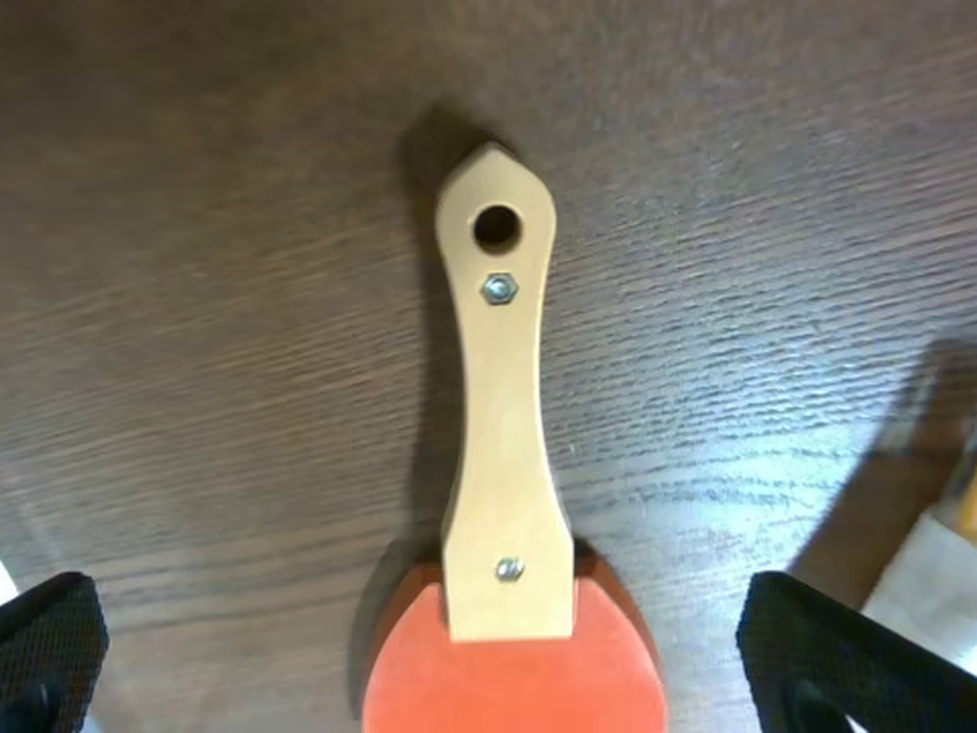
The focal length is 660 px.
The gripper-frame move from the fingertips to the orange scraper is 1.2 in right, 3.3 in down and 2.7 in forward.
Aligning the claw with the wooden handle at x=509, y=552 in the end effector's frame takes 1.0 in right and 1.8 in down.
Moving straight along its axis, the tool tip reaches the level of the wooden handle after 2.5 in.
